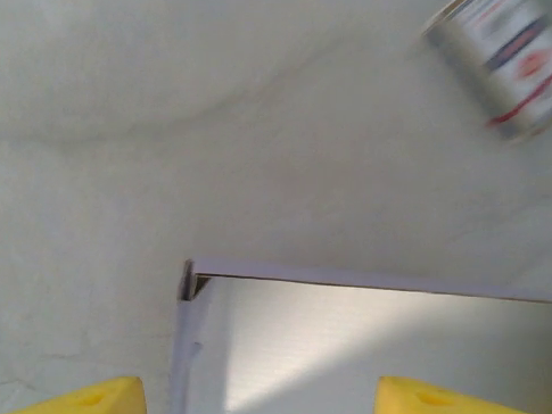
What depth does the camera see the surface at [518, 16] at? 26.4 centimetres
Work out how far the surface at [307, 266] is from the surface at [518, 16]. 18.6 centimetres
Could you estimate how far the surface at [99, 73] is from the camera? 22.9 centimetres
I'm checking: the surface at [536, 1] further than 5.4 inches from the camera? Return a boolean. True
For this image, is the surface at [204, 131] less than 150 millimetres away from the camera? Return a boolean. False
